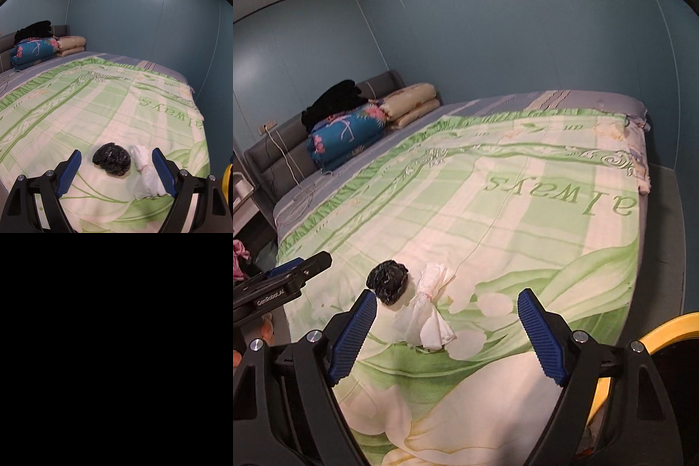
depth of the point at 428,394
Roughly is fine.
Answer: 0.21 m
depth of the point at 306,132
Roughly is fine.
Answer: 1.46 m
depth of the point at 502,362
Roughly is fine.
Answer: 0.22 m
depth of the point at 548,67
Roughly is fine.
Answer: 1.14 m
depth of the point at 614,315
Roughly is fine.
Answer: 0.22 m
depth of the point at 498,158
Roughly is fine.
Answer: 0.58 m
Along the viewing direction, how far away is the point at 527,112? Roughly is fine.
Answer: 0.79 m
